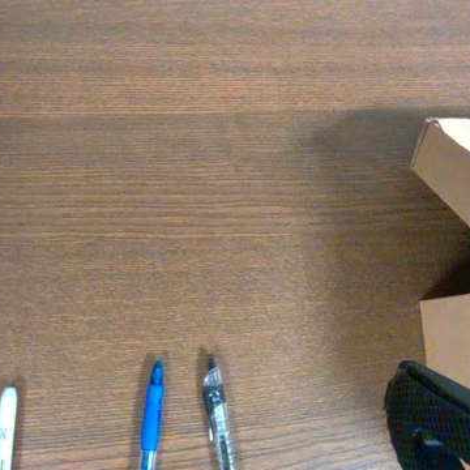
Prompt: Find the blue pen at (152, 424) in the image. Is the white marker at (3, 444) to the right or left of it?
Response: left

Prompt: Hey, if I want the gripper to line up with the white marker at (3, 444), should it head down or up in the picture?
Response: down

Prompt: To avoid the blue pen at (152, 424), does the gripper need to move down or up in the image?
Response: up

